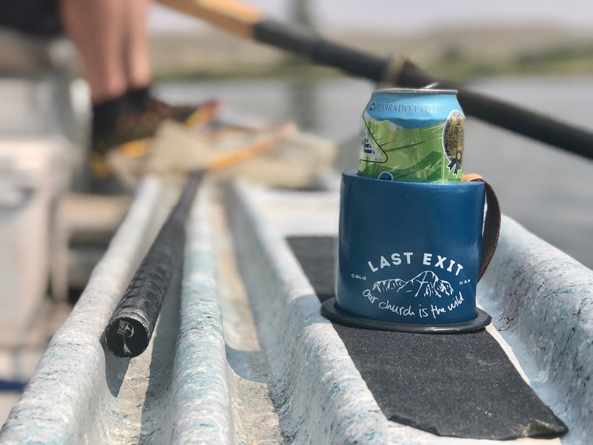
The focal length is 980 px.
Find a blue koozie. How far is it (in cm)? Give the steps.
Pixel: (410, 251)
Opposite edges: (380, 180), (439, 325)
Size in pixels = sqrt((439 - 380)**2 + (325 - 180)**2) = 157 px
True size ~ 10.1 cm
Depth = focal length * true size / size in pixels = 980 * 10.1 / 157 = 63.0 cm
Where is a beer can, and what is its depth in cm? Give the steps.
Pixel: (413, 136)
Opposite edges: (363, 138), (463, 134)
Size in pixels = sqrt((463 - 363)**2 + (138 - 134)**2) = 100 px
True size ~ 6.4 cm
Depth = focal length * true size / size in pixels = 980 * 6.4 / 100 = 62.7 cm
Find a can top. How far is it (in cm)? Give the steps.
Pixel: (417, 91)
Opposite edges: (374, 91), (456, 91)
Size in pixels = 456 - 374 = 82 px
True size ~ 5.2 cm
Depth = focal length * true size / size in pixels = 980 * 5.2 / 82 = 62.1 cm
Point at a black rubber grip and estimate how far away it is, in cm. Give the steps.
Pixel: (150, 282)
Opposite edges: (118, 356), (201, 170)
Size in pixels = sqrt((201 - 118)**2 + (356 - 170)**2) = 204 px
True size ~ 13.7 cm
Depth = focal length * true size / size in pixels = 980 * 13.7 / 204 = 65.8 cm
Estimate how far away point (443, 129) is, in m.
0.62
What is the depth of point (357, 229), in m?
0.64
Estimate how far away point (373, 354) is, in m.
0.62
